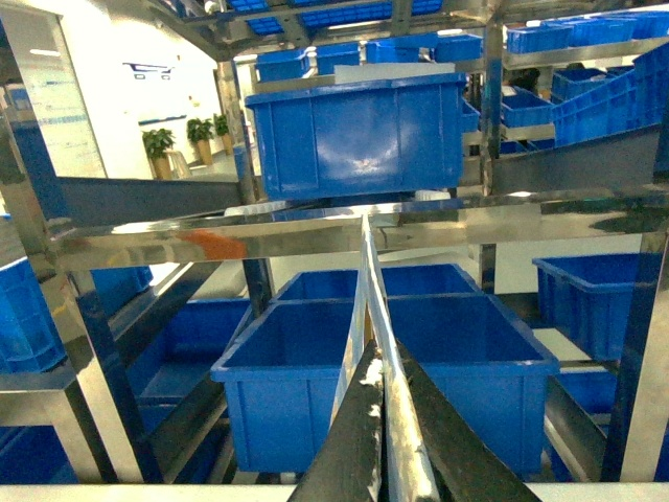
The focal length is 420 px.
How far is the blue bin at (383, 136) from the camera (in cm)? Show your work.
Real span ≈ 32.4 cm
Opposite edges: (260, 148), (461, 129)
Span in pixels = √((461 - 260)² + (148 - 129)²) = 202 px
Depth = focal length × real span / span in pixels = 420 × 32.4 / 202 = 67.4 cm
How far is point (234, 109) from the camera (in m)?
1.05
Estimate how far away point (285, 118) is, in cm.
67.4
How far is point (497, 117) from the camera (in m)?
1.02
